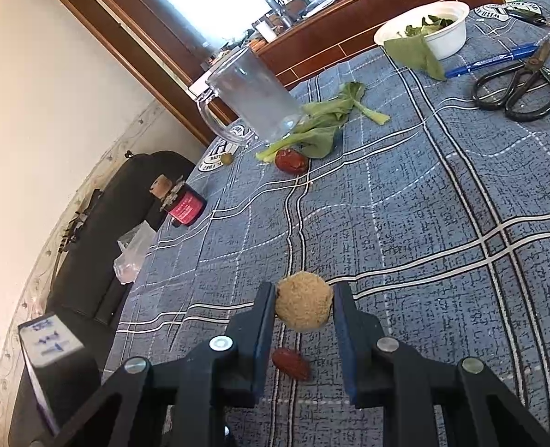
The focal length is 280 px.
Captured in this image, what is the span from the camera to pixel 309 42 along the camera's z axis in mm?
759

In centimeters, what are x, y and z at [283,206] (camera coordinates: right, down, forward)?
(1.0, -1.8, 30.7)

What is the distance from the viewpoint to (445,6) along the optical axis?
267mm

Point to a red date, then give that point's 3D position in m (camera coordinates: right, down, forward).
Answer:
(291,364), at (0.010, 0.094, 0.173)

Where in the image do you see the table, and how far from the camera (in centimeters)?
(513, 239), 12.2 centimeters

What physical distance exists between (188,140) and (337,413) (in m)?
1.74

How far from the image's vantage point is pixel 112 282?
1.03 metres

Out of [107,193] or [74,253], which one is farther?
[107,193]

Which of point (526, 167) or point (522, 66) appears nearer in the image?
point (526, 167)

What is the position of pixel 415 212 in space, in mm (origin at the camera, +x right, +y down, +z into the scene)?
(102, -8, 190)

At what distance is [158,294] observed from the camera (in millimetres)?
383

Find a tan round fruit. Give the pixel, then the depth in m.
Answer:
[305, 302], 0.114 m

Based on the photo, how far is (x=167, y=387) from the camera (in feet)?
0.22

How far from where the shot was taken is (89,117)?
1.24 metres

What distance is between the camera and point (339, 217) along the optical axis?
0.24 m

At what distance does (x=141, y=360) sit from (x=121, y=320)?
1.393ft

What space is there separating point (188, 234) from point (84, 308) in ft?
2.90

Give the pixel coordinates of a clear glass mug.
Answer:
[254,100]

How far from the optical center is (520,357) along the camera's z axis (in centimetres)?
9.0

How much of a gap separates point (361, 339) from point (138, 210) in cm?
129.5

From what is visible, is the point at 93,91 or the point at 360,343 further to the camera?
the point at 93,91
